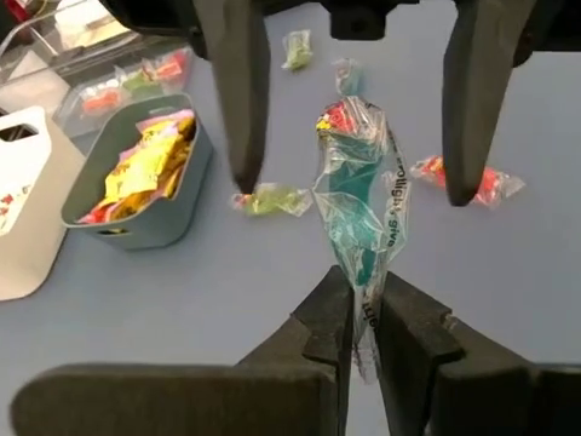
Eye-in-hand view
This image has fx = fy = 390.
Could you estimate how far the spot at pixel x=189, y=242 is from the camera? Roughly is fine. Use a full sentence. The camera's distance to the spot at pixel x=189, y=242 comes out to 37 cm.
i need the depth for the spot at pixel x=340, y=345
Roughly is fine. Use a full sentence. From the look of it, the spot at pixel x=340, y=345 is 6 cm from the camera.
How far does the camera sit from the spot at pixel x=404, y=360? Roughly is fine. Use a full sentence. From where the picture was taken, the spot at pixel x=404, y=360 is about 7 cm away.
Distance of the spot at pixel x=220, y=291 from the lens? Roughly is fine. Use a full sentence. Looking through the camera, the spot at pixel x=220, y=291 is about 32 cm away.
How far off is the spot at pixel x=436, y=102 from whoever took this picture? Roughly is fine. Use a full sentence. The z-distance from the camera to the spot at pixel x=436, y=102 is 35 cm.
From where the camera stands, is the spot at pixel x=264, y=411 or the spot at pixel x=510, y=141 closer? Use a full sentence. Comparing the spot at pixel x=264, y=411 with the spot at pixel x=510, y=141, the nearer to the camera is the spot at pixel x=264, y=411.
